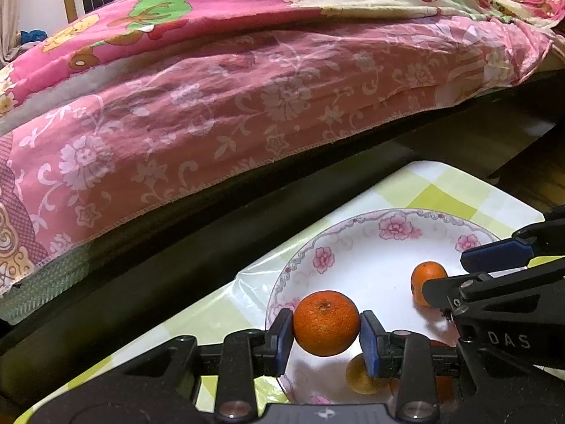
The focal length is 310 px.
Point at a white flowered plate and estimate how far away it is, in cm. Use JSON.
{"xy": [366, 257], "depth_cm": 23.7}
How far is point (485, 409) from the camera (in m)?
0.053
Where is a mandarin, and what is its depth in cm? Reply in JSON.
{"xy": [326, 319], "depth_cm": 14.2}
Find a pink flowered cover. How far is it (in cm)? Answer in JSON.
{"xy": [176, 89], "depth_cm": 18.8}
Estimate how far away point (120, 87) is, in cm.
17.2
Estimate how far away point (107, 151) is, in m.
0.169
